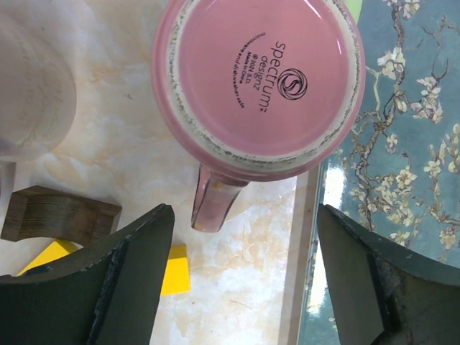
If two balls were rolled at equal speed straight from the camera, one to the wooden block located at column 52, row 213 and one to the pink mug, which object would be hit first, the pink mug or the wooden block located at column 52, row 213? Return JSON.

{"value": "the pink mug"}

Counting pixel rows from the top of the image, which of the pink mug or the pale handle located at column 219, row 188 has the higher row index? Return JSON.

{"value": "the pale handle"}

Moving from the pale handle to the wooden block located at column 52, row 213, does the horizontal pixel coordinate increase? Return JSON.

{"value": "no"}

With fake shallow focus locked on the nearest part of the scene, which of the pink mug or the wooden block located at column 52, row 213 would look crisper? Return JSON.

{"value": "the pink mug"}

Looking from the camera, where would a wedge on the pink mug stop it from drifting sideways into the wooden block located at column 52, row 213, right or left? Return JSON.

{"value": "left"}

